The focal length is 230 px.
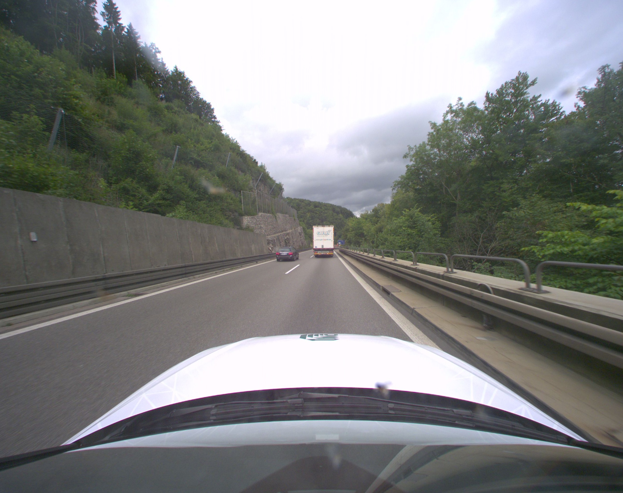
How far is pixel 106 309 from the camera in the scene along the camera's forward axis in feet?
19.2

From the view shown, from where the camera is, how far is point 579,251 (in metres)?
7.36

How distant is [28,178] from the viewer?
720 centimetres

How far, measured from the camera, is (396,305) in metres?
5.84

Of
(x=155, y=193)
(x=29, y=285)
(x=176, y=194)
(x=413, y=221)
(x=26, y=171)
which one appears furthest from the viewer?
(x=413, y=221)

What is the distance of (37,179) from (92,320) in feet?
20.0

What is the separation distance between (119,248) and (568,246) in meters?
16.3

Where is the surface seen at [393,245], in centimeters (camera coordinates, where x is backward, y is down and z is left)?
(-2407, 3, -806)

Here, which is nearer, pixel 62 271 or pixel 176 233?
pixel 62 271

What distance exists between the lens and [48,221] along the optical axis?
6.36 m

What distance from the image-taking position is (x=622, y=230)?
696 centimetres

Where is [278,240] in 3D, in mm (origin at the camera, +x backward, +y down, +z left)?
(-36002, -779, 5788)

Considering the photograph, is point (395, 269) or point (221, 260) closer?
point (395, 269)

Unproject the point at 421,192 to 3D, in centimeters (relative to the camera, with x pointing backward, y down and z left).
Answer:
(-3611, -808, -1634)

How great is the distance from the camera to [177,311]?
555 cm

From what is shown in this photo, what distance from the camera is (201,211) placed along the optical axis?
20412 mm

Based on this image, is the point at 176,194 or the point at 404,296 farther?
the point at 176,194

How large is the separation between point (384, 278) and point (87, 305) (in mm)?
9484

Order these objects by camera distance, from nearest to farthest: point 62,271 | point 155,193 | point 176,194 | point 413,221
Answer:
1. point 62,271
2. point 155,193
3. point 176,194
4. point 413,221

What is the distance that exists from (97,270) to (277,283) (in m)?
5.86

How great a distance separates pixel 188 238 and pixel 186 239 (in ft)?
0.80

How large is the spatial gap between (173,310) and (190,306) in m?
0.44

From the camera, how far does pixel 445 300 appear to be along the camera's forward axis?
4979mm
